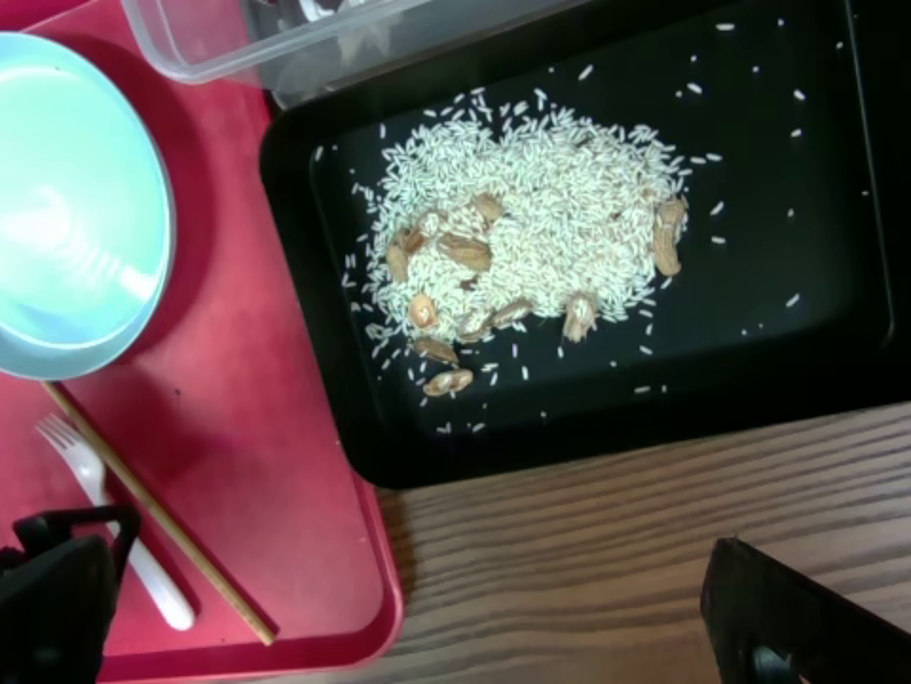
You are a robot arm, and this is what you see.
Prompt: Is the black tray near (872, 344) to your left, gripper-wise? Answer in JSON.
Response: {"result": false}

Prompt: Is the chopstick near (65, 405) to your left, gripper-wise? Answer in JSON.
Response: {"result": true}

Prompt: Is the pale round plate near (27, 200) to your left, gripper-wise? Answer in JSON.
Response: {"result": true}

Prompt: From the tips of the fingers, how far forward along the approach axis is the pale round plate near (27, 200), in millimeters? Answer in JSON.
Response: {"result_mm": 279}

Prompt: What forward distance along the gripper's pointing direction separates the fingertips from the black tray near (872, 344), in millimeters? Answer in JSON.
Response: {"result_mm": 184}

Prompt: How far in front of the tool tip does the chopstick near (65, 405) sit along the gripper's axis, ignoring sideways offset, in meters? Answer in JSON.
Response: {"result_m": 0.250}

